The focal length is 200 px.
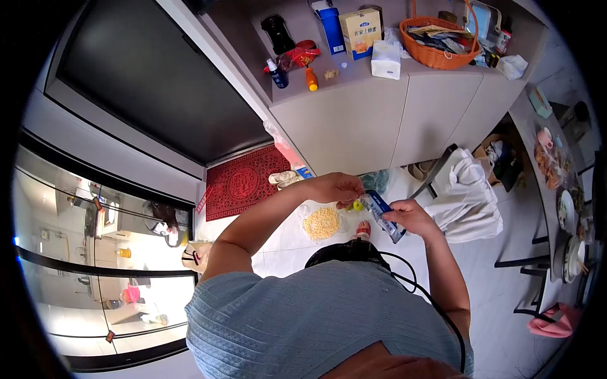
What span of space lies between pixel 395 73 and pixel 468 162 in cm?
35.7

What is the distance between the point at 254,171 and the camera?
5.689ft

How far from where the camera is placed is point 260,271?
146.9cm

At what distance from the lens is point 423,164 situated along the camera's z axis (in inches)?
51.28

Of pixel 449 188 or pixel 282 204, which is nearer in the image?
pixel 282 204

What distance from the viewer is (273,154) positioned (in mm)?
1690

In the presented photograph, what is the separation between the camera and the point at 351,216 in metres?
1.398

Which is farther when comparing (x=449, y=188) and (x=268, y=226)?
(x=449, y=188)

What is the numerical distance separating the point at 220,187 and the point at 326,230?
1.127 m

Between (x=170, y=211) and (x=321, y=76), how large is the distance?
1.857m

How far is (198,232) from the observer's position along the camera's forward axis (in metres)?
1.761

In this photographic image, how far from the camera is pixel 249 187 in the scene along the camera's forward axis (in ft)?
5.555

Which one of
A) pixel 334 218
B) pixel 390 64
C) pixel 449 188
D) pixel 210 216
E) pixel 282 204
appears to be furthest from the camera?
pixel 210 216

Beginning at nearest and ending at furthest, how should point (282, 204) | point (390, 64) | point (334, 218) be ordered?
point (282, 204) < point (390, 64) < point (334, 218)

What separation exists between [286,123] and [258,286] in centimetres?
58.5

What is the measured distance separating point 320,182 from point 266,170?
1.411 m

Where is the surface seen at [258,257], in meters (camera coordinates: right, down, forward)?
(-0.429, 0.509, 1.501)

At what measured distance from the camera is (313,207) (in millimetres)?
1538

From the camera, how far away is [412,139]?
37.91 inches

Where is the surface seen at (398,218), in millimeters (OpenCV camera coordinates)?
(183, 49, 380)

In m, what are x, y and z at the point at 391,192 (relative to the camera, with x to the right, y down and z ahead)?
(0.602, -0.023, 1.392)

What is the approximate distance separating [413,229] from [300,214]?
1.227m
